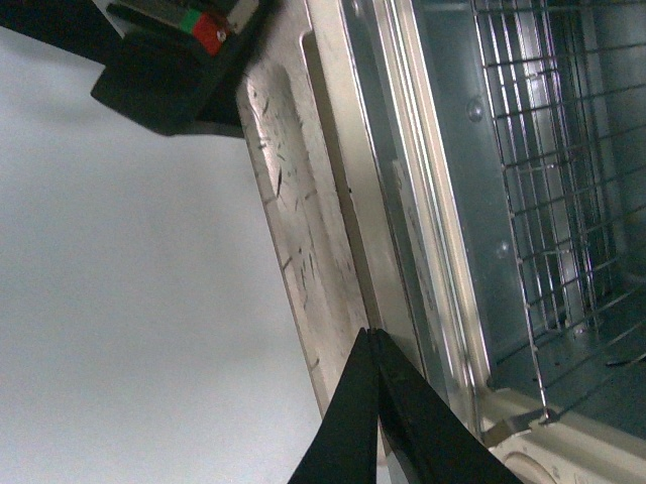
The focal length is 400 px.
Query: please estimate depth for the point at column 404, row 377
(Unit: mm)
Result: It's about 79 mm away.
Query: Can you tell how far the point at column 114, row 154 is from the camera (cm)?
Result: It's 21.8 cm away.
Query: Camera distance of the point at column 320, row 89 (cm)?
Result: It's 8.9 cm away.
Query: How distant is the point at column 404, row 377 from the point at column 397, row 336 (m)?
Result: Roughly 0.021 m in a straight line.
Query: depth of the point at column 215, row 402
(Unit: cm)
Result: 24.3 cm.
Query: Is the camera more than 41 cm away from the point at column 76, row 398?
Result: No
